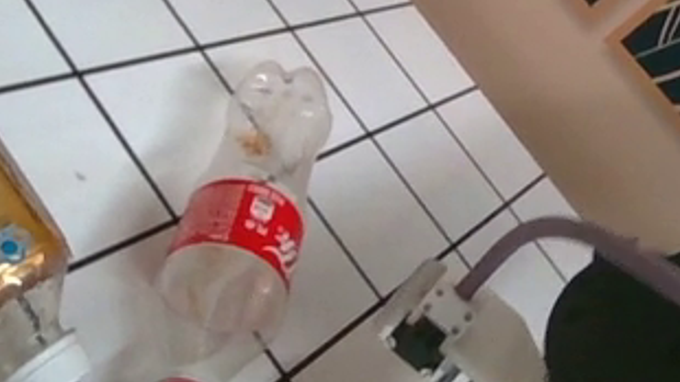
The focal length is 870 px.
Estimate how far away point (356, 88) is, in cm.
65.9
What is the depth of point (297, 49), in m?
0.638
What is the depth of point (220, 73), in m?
0.563
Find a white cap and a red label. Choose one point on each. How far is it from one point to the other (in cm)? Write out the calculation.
White cap: pixel (64, 363), depth ≈ 32.2 cm
Red label: pixel (240, 211), depth ≈ 41.0 cm
Gap across the image ≈ 6.6 cm
Depth gap = 41.0 − 32.2 = 8.8 cm
Straight-line distance = √(gap across the image² + depth gap²) = √(6.6² + 8.8²) = 11.0 cm
